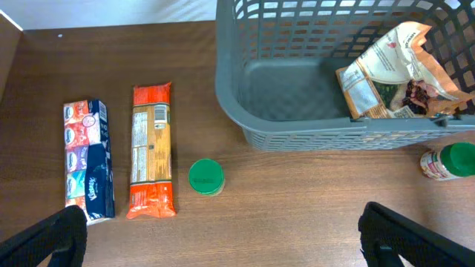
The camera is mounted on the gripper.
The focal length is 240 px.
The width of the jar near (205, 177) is 6.7 centimetres.
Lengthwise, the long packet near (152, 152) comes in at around 29.5 centimetres.
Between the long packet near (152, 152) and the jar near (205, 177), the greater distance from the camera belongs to the long packet.
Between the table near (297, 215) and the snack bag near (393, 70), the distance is 34.2 centimetres.
